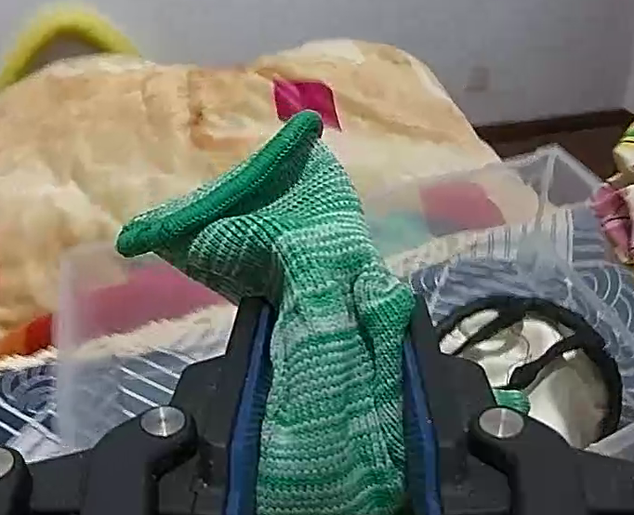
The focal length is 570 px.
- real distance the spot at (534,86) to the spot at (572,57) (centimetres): 20.9
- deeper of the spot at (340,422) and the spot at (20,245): spot at (20,245)
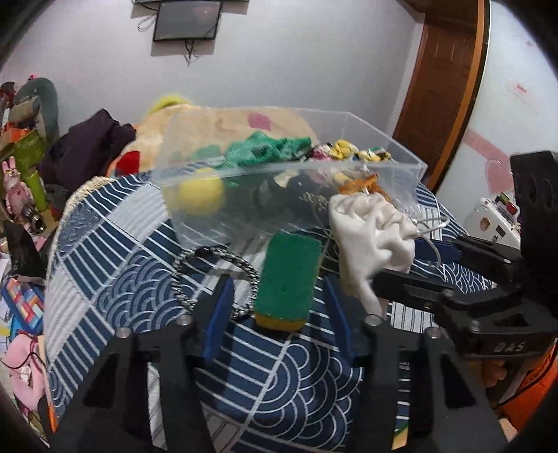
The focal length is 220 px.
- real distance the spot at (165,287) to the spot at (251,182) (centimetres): 10.1
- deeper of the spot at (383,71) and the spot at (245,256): spot at (383,71)
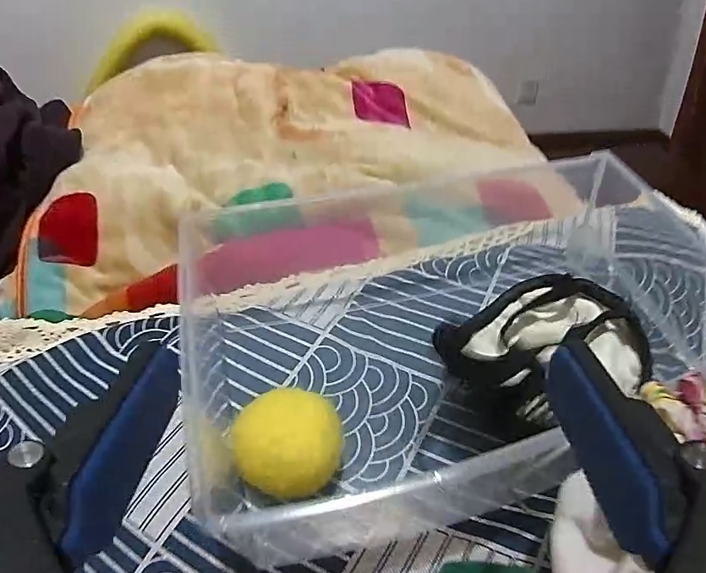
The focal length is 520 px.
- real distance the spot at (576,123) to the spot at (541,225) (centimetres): 187.4
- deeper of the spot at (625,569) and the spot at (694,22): spot at (694,22)
